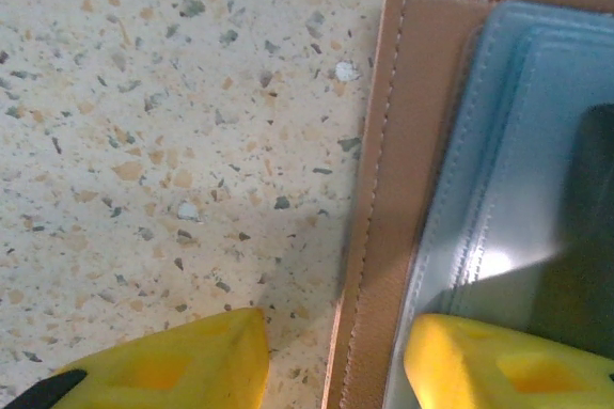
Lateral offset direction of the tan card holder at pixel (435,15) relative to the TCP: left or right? right
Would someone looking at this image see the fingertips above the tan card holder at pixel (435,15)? no
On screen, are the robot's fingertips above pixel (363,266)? no
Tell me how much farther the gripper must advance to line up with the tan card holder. 0.8 centimeters
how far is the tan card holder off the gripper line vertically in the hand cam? 6.5 centimeters up
